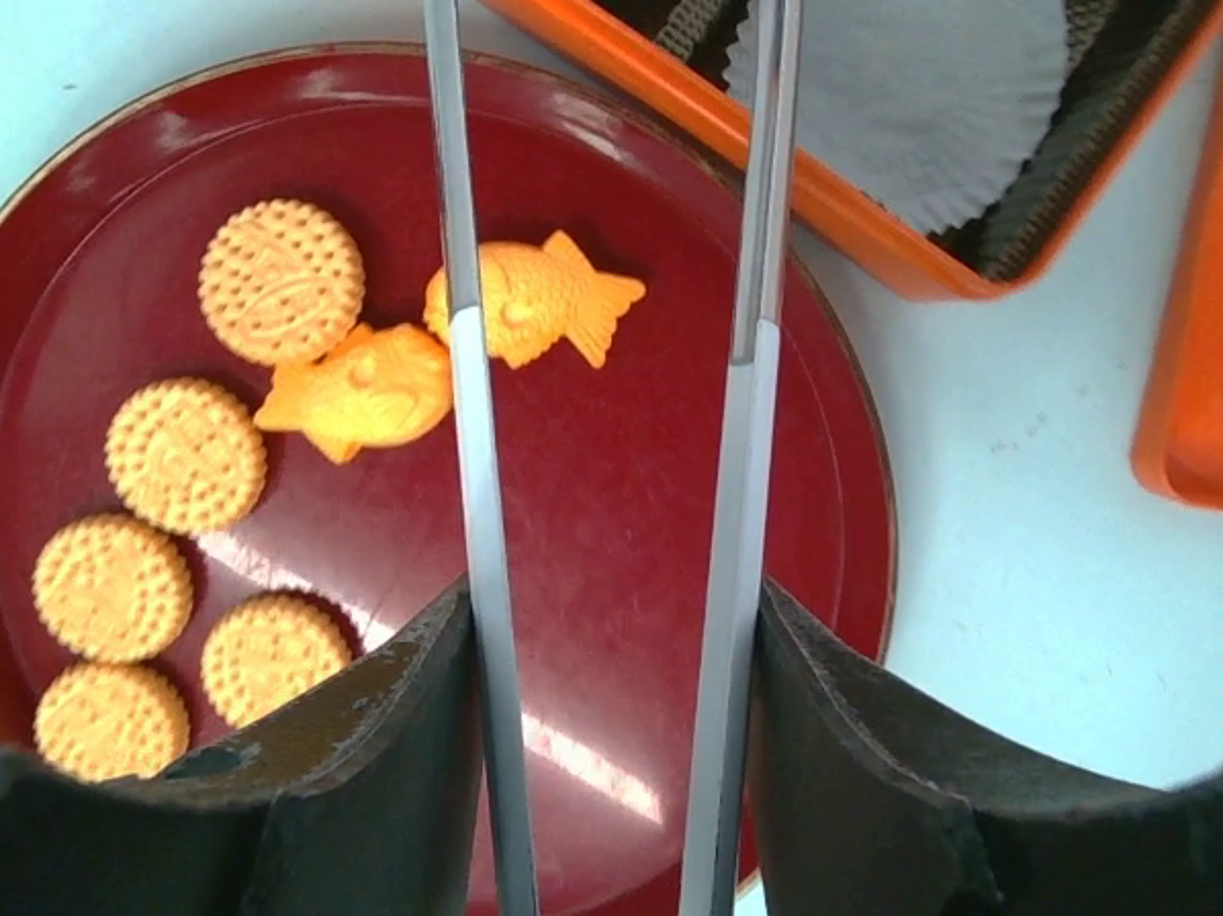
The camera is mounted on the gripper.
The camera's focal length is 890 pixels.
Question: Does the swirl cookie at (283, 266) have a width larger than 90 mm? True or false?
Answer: false

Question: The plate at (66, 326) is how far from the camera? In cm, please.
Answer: 27.1 cm

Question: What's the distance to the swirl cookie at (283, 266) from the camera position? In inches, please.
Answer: 10.1 in

